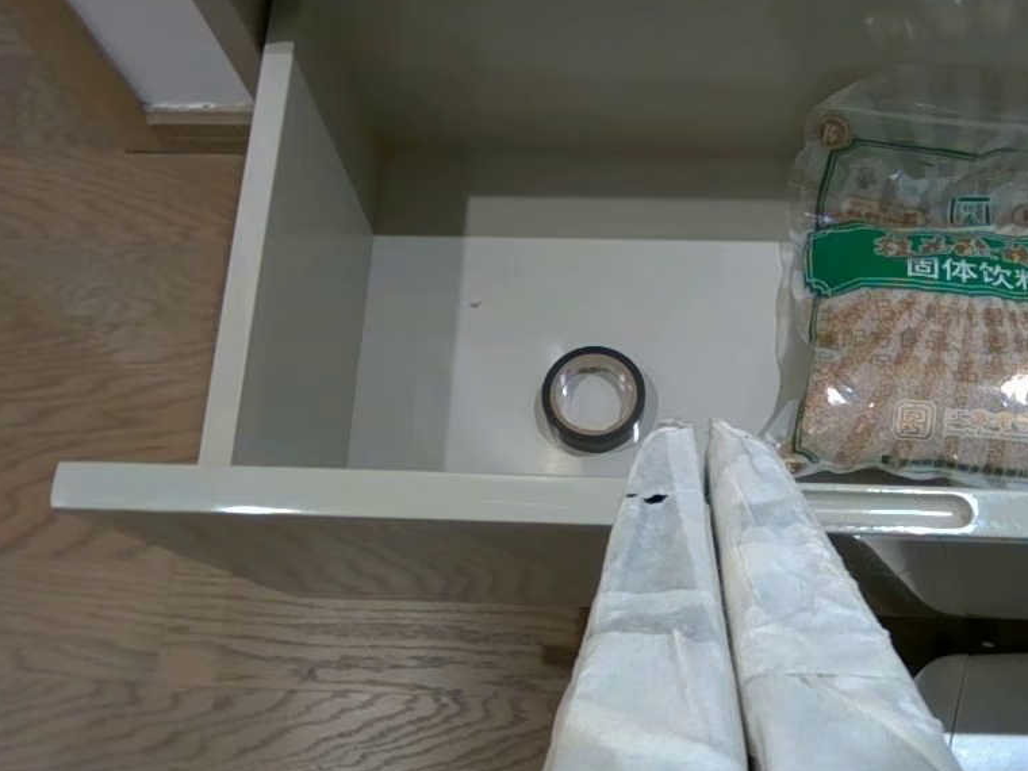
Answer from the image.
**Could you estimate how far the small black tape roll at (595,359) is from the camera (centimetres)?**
55.0 cm, roughly.

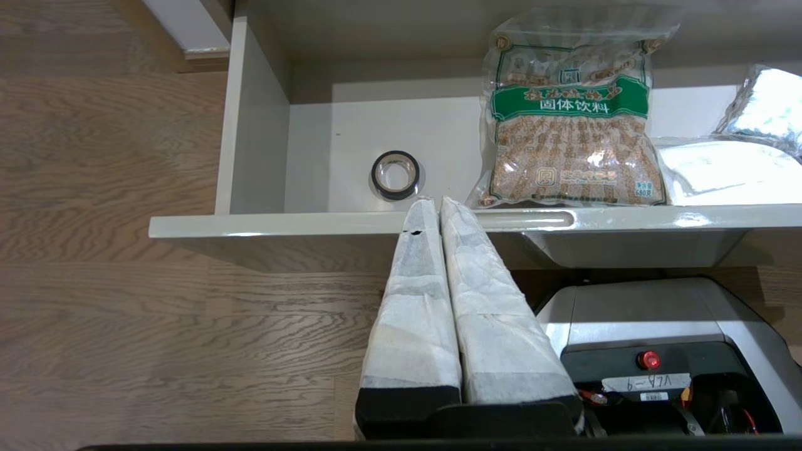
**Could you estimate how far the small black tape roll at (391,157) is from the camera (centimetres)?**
54.8 cm, roughly.

